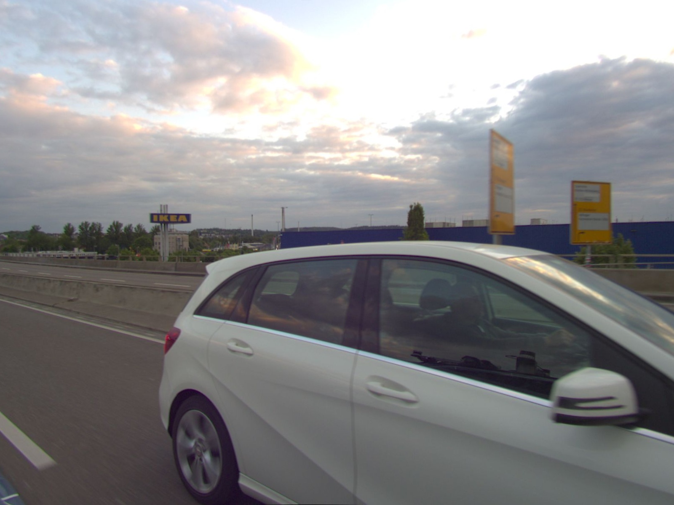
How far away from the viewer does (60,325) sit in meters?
8.90

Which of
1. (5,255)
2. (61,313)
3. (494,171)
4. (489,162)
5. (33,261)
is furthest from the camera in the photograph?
(5,255)

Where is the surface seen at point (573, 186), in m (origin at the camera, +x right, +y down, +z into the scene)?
(13.16, -3.59, 24.37)

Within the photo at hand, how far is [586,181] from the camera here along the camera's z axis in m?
24.6

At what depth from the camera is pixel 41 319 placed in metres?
9.88

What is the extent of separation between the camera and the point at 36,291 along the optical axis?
1505 centimetres

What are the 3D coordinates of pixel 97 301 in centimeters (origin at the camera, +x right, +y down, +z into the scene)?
(-681, 135, 1156)

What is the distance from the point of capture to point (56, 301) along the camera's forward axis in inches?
500

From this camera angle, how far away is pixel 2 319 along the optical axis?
9.61 metres

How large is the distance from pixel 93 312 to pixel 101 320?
0.90 meters

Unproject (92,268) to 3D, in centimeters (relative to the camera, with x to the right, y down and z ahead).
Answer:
(-2099, 136, 3476)

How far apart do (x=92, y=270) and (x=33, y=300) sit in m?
22.7

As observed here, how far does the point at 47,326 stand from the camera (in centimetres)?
877

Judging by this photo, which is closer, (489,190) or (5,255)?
(489,190)

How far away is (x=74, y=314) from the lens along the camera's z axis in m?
10.5

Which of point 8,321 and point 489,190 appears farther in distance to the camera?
point 489,190

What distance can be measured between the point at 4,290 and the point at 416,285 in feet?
68.2

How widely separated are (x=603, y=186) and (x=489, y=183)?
1470 cm

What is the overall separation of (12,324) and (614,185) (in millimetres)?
28249

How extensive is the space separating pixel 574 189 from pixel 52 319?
25.3 meters

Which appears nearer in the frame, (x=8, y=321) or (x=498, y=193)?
(x=8, y=321)

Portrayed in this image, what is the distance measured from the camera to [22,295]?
49.0ft

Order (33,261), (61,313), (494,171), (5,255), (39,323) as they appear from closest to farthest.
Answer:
(39,323) → (61,313) → (494,171) → (33,261) → (5,255)
